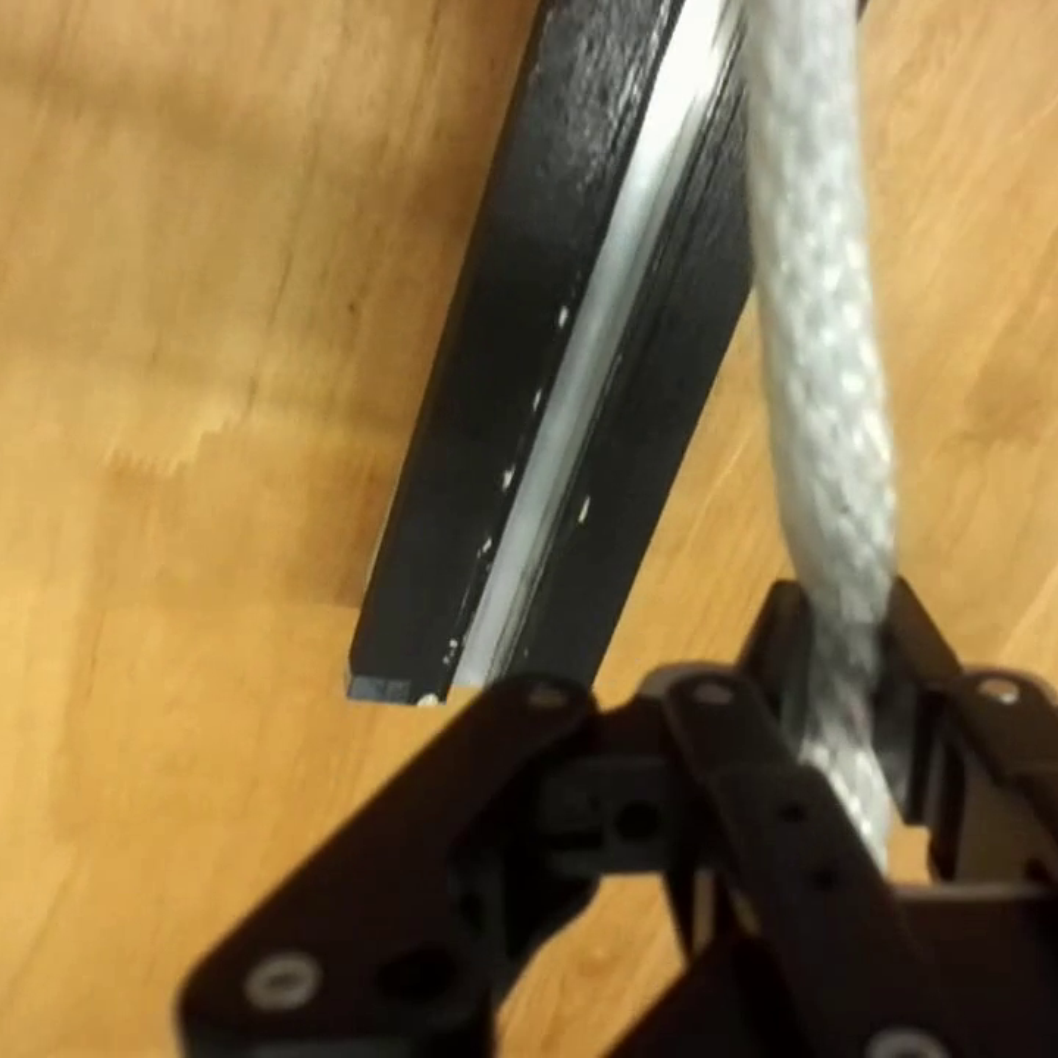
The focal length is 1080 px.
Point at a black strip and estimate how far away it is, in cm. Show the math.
Pixel: (512, 296)
Edges: (445, 324), (704, 400)
Size in the image = √((704 - 445)² + (400 - 324)²) = 270 px
True size ≈ 6.7 cm
Depth = focal length · true size / size in the image = 1080 · 6.7 / 270 = 26.8 cm
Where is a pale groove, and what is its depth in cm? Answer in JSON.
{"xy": [575, 398], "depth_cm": 26.5}
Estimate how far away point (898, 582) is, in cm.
16.2
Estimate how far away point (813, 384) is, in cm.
14.4
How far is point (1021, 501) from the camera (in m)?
0.395
